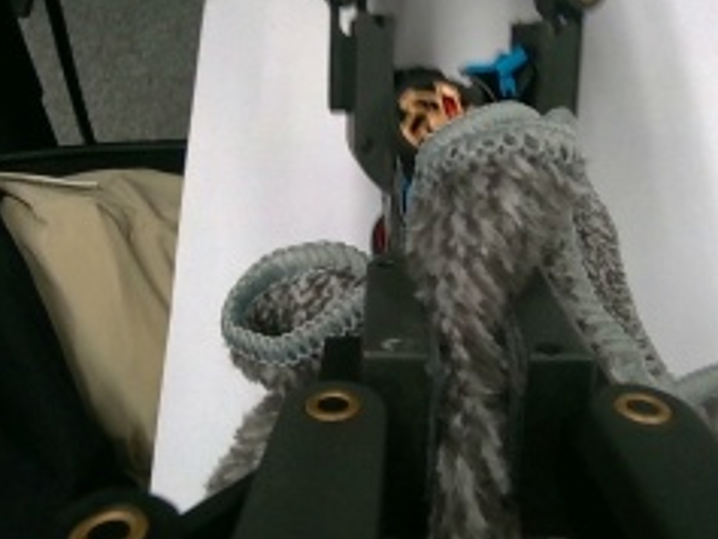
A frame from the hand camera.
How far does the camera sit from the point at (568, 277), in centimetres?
9.1 centimetres.
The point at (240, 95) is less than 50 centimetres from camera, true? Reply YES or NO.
YES.
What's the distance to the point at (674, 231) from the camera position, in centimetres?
19.6 centimetres.
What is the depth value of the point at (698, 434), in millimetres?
64 millimetres.
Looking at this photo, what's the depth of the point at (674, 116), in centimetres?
21.2 centimetres.
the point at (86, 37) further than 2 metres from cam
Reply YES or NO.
NO.
